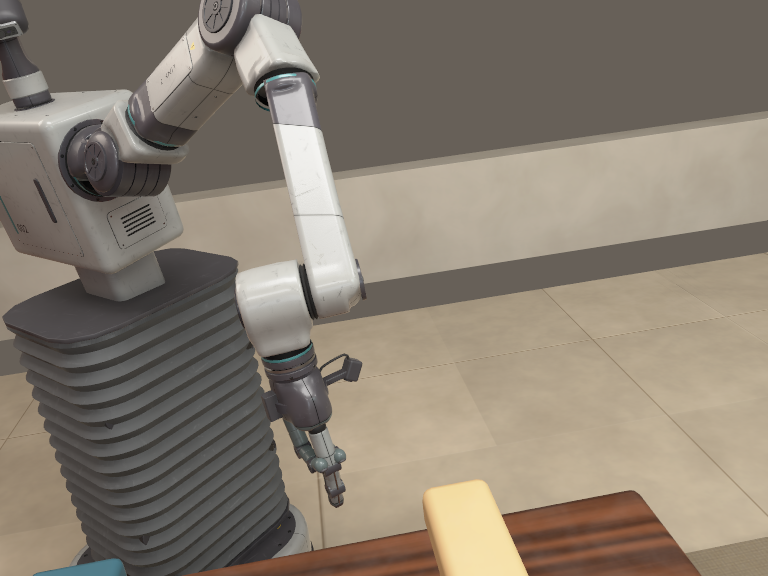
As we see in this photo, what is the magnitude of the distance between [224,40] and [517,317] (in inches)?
98.26

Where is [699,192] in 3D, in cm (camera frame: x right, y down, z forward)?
(179.6, -54.4, 382.5)

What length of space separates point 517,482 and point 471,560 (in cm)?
164.1

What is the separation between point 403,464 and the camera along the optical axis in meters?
2.203

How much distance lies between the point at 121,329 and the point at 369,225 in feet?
8.152

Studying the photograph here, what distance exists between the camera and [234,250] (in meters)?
3.569

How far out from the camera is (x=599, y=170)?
3.693m

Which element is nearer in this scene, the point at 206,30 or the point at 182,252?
the point at 206,30

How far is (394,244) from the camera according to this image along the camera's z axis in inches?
144.95

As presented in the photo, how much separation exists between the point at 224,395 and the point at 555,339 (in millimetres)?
1816

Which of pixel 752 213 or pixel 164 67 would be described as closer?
pixel 164 67

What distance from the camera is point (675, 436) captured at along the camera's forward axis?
7.145 ft

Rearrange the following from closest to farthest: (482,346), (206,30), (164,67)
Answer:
(206,30), (164,67), (482,346)

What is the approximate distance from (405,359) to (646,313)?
43.76 inches

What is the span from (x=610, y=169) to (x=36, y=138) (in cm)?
322.3

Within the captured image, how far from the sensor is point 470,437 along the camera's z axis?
229.9 centimetres

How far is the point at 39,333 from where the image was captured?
3.930ft

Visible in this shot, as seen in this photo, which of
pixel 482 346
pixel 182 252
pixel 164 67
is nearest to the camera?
pixel 164 67

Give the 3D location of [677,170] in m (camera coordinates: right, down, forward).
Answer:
(1.641, -0.657, 3.758)

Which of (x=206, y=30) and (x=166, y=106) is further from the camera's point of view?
(x=166, y=106)

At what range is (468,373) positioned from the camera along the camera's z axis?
2700 mm

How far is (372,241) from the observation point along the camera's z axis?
12.001ft

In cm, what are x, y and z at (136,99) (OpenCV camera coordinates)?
(-35.4, -26.9, 96.0)
